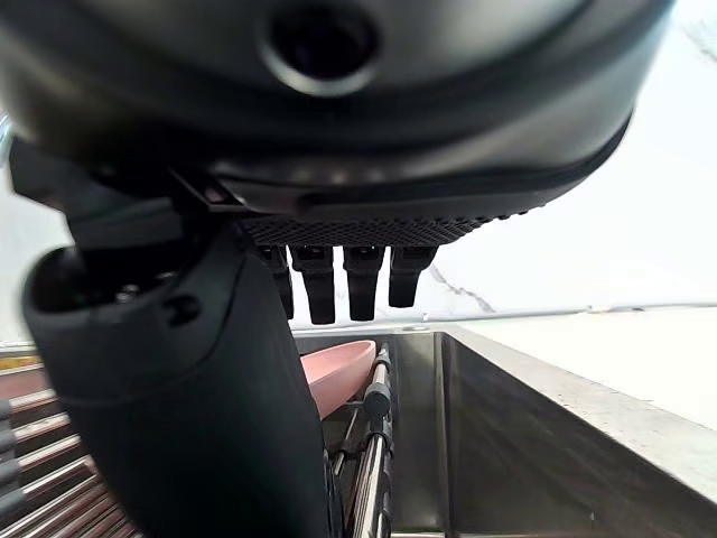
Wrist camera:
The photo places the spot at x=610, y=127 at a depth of 0.06 m.
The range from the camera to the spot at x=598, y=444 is 0.08 m.
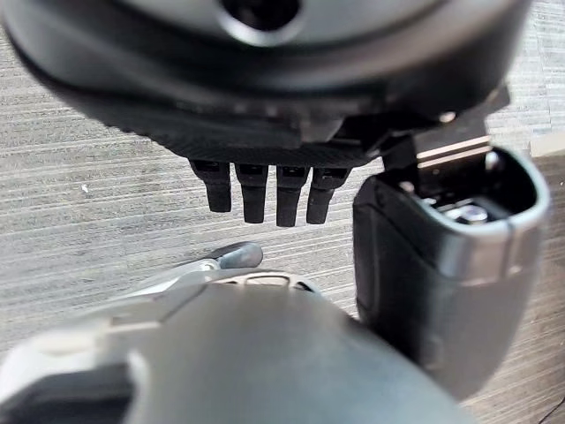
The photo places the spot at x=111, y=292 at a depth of 0.55 m.
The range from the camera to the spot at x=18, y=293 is 0.52 m.
